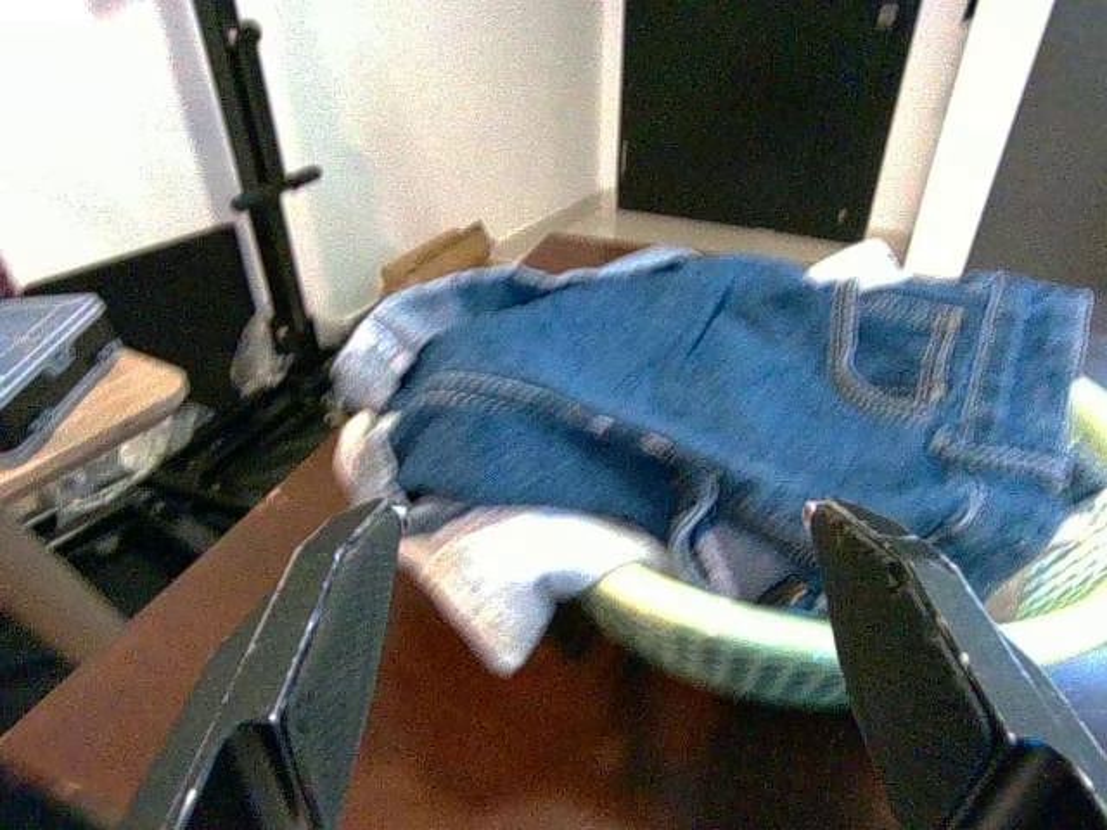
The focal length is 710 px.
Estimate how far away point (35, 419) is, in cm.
42.9
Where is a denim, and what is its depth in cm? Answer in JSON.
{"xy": [675, 393], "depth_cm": 27.4}
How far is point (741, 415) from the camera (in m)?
0.27
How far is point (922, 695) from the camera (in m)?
0.08
